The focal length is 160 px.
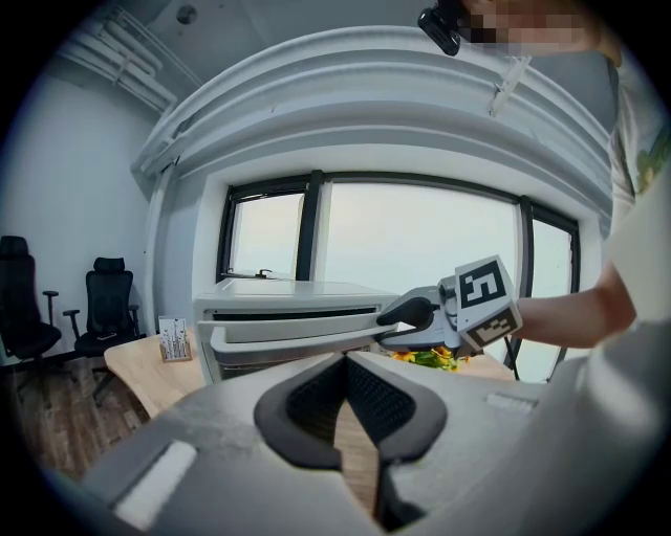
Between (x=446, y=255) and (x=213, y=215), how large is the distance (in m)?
1.879

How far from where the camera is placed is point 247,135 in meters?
0.886

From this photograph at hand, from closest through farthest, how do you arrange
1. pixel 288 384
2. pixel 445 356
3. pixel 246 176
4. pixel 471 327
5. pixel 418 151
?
1. pixel 288 384
2. pixel 471 327
3. pixel 445 356
4. pixel 418 151
5. pixel 246 176

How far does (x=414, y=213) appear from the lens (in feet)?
3.171

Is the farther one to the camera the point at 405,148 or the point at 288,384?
the point at 405,148

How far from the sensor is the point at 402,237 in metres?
0.986

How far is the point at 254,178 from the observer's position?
1153 mm

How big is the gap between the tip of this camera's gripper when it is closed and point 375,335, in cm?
13.6

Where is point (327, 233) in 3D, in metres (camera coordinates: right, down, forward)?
(-0.077, -0.264, 1.103)

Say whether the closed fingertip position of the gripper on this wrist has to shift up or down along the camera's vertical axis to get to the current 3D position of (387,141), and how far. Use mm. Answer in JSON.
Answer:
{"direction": "up", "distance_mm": 763}

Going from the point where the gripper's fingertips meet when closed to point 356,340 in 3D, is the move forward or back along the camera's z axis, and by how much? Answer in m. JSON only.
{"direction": "forward", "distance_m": 0.101}

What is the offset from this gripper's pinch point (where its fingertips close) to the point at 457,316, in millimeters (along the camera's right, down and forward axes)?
(123, -3, 36)

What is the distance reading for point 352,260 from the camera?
1.066m

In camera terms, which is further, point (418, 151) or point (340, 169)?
point (340, 169)

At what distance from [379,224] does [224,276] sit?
1412 mm

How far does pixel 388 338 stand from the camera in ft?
0.748

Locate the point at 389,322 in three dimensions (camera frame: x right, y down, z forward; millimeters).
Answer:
(86, 88, 251)

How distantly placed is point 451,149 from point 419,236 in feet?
1.826

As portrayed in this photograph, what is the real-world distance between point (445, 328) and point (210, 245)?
1.646 metres

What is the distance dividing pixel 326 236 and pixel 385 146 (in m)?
0.679

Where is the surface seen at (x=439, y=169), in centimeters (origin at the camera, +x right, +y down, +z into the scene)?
(65.1, -65.7, 80.7)

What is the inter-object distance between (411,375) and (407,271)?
39.31 inches

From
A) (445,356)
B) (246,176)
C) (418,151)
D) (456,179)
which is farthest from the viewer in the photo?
(246,176)

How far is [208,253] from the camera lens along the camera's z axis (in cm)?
115.8

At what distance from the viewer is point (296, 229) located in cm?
115.8

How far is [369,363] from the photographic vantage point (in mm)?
86

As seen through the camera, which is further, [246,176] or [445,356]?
[246,176]
